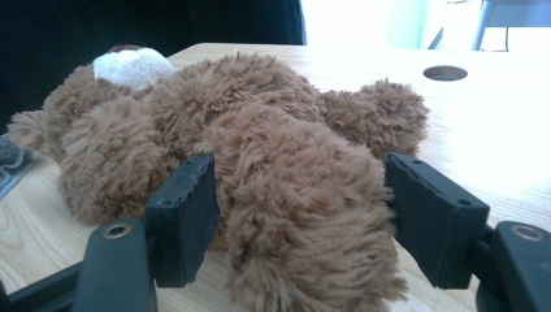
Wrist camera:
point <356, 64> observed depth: 43.1 centimetres
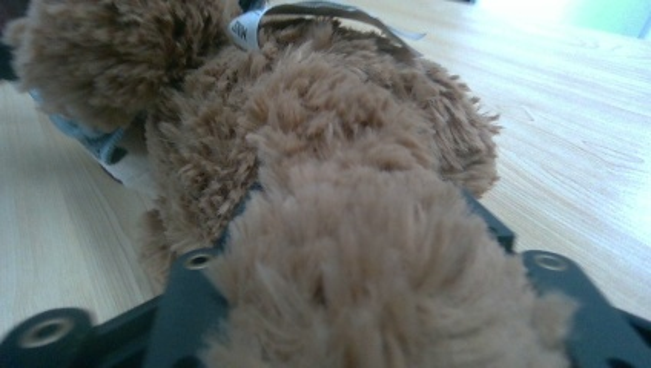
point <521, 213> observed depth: 20.4 centimetres
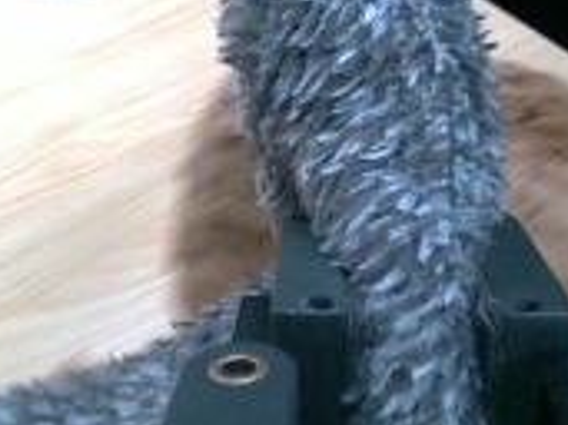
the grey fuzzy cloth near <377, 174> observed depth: 9.7 centimetres
